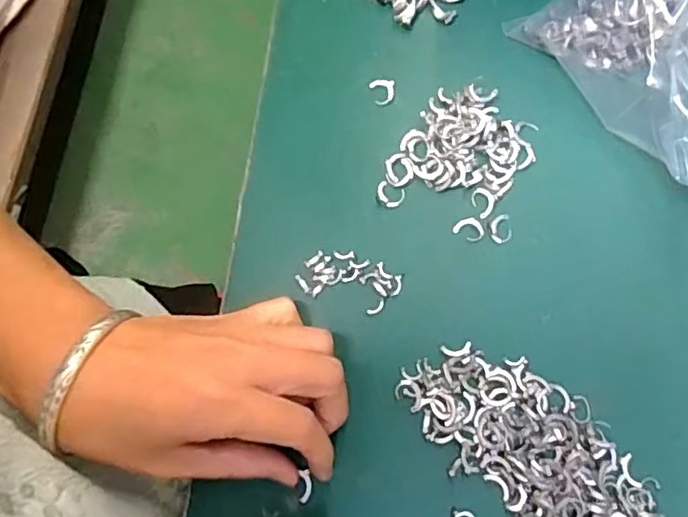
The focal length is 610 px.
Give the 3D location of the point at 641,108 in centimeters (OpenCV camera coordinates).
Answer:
(14.5, -7.3, 28.1)

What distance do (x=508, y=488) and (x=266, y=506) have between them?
0.11 meters

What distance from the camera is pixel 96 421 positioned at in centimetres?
24.3

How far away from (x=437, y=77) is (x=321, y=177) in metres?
0.08

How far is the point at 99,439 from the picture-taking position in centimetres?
24.5

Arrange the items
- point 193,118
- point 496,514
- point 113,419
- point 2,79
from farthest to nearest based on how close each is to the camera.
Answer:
point 193,118 → point 2,79 → point 496,514 → point 113,419

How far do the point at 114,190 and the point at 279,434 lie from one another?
3.337ft

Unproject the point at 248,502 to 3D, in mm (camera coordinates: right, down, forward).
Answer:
(-42, 109, 288)

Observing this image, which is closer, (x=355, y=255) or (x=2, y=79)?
(x=355, y=255)

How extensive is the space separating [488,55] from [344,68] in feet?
0.25

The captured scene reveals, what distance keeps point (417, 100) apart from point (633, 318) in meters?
0.15

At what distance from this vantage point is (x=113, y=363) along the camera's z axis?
251 mm

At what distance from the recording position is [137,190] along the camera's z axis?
1.16 metres

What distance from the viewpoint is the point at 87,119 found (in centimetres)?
119.1

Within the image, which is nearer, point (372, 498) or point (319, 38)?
point (372, 498)

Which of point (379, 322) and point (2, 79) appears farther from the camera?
point (2, 79)

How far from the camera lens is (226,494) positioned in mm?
290

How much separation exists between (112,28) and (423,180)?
1.09m

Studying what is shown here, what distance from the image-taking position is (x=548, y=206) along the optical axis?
0.29 meters

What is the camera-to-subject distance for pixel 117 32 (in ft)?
3.94

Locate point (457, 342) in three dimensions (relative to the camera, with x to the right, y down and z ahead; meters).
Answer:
(0.054, 0.039, 0.286)

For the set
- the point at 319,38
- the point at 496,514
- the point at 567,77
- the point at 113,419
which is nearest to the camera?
the point at 113,419

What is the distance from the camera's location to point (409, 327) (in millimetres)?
291
